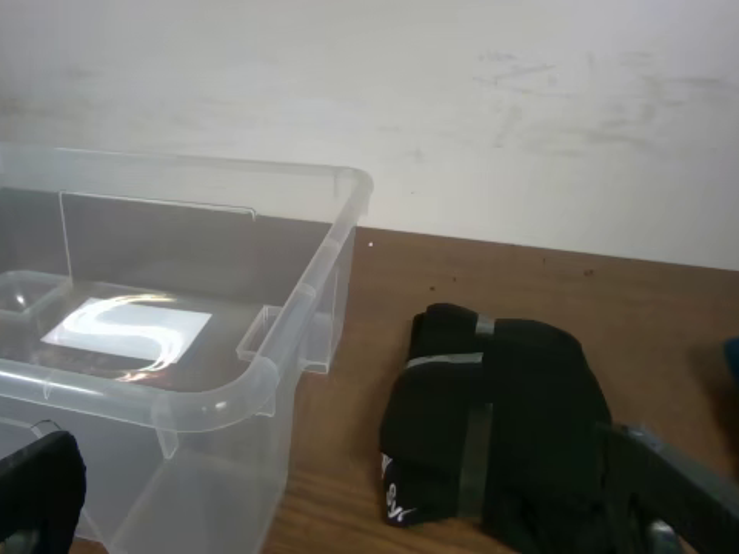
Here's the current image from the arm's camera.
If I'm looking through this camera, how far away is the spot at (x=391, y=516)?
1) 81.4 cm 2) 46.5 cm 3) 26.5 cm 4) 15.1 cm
3) 26.5 cm
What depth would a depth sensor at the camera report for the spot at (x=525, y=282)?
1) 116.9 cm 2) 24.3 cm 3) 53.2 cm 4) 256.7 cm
3) 53.2 cm
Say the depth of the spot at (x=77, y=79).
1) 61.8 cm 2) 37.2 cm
1) 61.8 cm
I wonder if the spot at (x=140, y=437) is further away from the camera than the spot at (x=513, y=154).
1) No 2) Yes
1) No
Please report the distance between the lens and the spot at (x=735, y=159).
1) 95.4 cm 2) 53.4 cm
2) 53.4 cm
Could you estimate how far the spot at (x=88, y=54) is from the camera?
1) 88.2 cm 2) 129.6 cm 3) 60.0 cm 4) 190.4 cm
3) 60.0 cm
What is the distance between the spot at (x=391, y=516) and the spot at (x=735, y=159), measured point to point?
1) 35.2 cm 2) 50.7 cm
2) 50.7 cm
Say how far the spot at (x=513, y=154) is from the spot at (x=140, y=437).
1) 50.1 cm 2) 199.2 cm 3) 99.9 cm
1) 50.1 cm
